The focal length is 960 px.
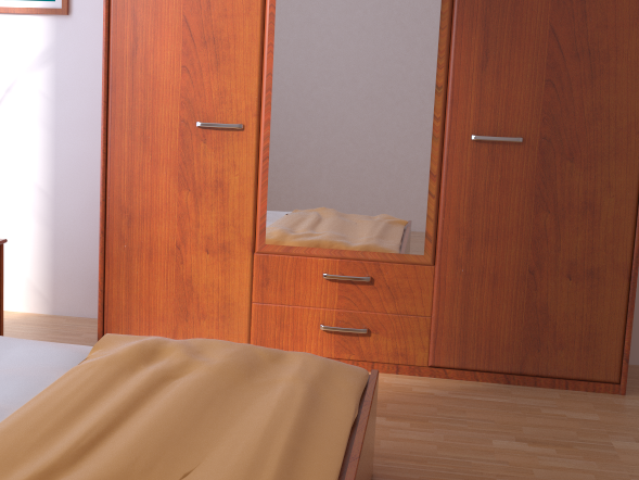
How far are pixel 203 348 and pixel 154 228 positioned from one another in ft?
3.96

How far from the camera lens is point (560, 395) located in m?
3.53

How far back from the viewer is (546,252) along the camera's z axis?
3543 mm

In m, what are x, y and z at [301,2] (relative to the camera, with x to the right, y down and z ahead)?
(-0.07, -0.87, 3.52)

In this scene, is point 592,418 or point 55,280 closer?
point 592,418

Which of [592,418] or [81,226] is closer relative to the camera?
[592,418]

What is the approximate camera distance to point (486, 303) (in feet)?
11.8

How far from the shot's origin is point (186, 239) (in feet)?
12.1

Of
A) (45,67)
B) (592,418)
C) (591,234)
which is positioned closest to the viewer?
(592,418)

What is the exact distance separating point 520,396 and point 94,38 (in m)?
2.29

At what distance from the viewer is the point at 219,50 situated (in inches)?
141

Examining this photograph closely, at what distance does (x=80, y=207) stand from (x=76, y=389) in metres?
2.18

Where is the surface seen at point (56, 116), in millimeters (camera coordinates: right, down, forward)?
(-1154, -542, 4168)

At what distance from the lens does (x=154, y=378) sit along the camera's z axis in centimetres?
228

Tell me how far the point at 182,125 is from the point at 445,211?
104cm

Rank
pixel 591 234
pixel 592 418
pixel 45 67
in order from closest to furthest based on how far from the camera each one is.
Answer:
pixel 592 418, pixel 591 234, pixel 45 67

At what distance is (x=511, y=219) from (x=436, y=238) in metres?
0.28

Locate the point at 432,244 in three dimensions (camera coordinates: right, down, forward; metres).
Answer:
(0.42, 0.02, 3.59)

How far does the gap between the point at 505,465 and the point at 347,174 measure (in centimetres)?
126

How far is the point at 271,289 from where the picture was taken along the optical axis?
3.69m

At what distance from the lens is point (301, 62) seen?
11.6 ft

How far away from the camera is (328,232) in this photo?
3623mm

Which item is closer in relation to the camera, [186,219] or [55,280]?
[186,219]
